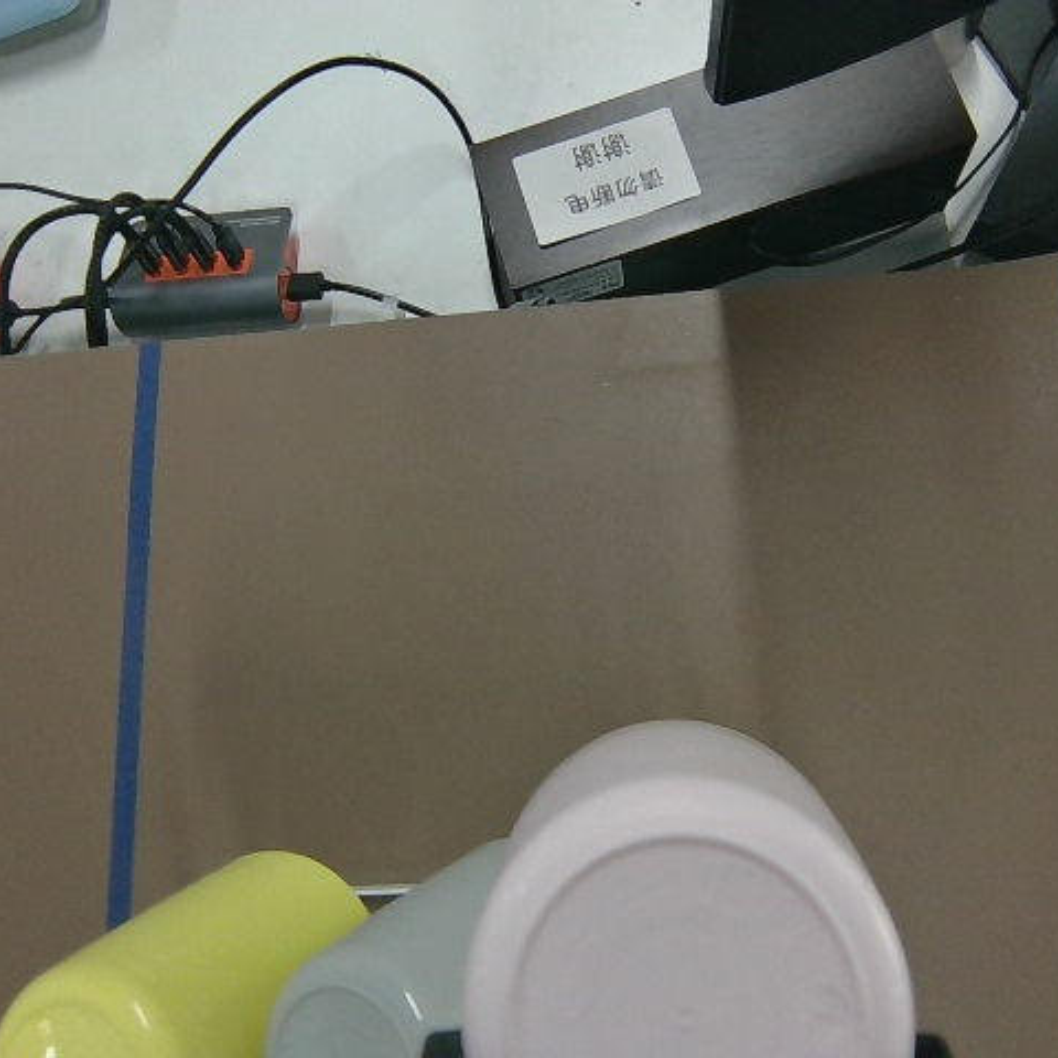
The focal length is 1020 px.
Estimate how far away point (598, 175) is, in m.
0.49
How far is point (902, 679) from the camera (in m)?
0.39
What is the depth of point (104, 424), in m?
0.45
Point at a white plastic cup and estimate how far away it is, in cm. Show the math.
Location: (684, 909)
Opposite edges: (494, 889), (876, 889)
Size in the image = 876 - 494 = 382 px
Real size ≈ 5.3 cm
Distance = focal length * real size / size in the image = 1020 * 5.3 / 382 = 14.2 cm
